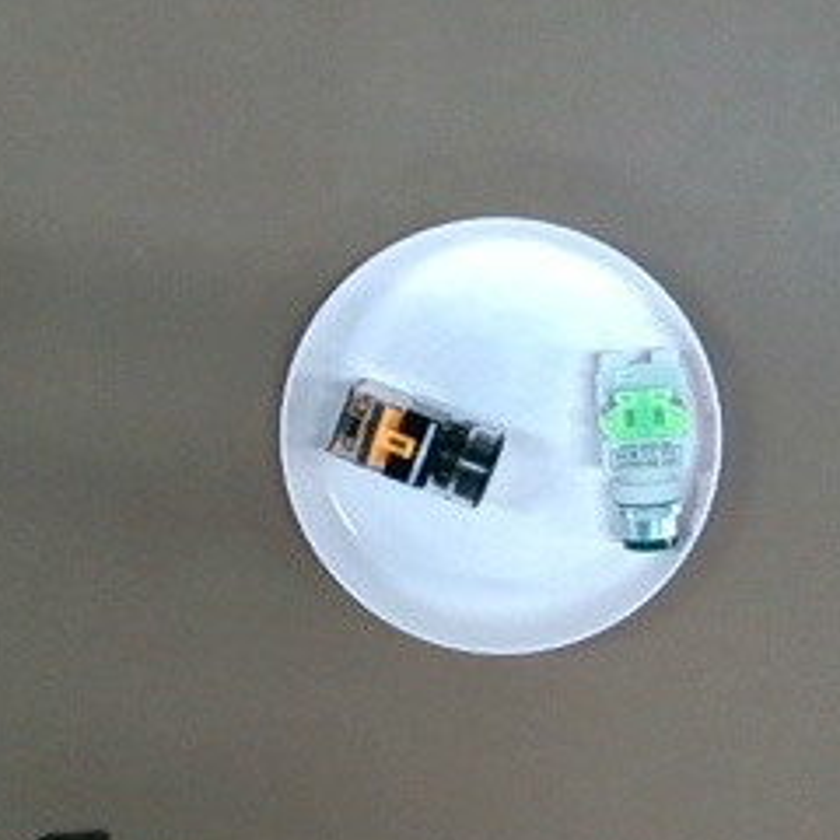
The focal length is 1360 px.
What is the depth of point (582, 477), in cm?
57.8
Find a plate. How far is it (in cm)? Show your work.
Location: (481, 316)
Edge pixels: (281, 435), (719, 435)
Size in pixels = 719 − 281 = 438 px
Real size ≈ 18.3 cm
Distance = focal length × real size / size in pixels = 1360 × 18.3 / 438 = 56.8 cm
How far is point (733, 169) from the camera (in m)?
0.570
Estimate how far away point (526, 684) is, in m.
0.592
